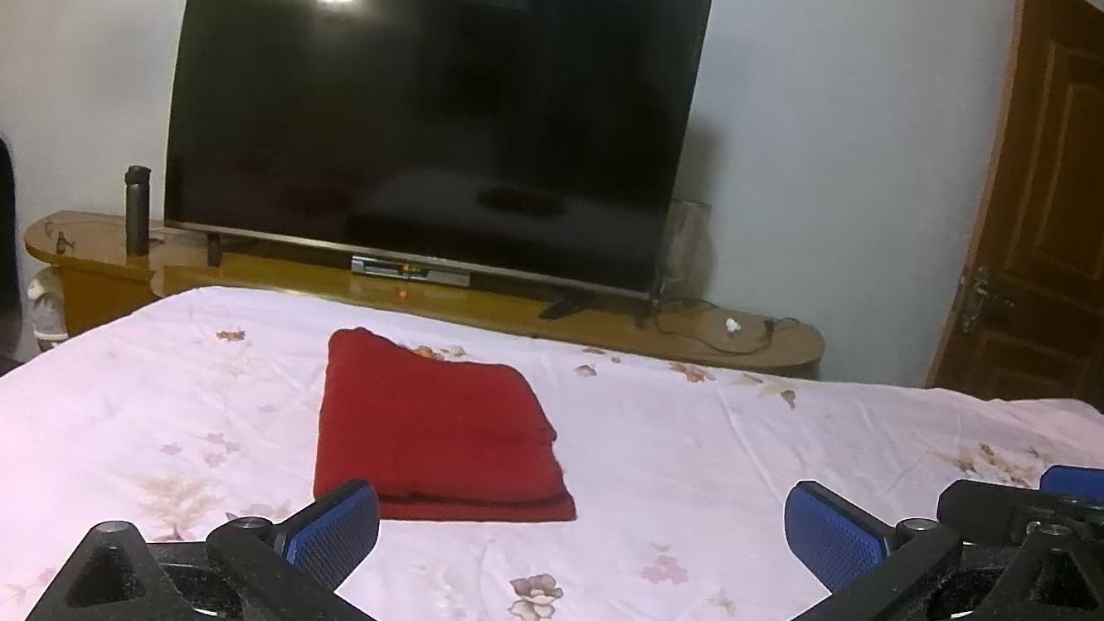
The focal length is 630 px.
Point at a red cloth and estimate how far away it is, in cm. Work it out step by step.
Pixel: (448, 439)
Opposite edges: (319, 415), (551, 447)
Apparent size = √((551 − 319)² + (447 − 415)²) = 234 px
Actual size ≈ 22.0 cm
Depth = focal length × actual size ÷ apparent size = 630 × 22.0 ÷ 234 = 59.2 cm
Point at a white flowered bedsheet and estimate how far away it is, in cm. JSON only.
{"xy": [176, 420], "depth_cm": 51.0}
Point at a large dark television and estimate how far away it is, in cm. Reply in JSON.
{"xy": [425, 106], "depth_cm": 119.3}
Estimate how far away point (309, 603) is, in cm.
7.2
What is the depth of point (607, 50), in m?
1.176
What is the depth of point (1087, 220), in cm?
144.4
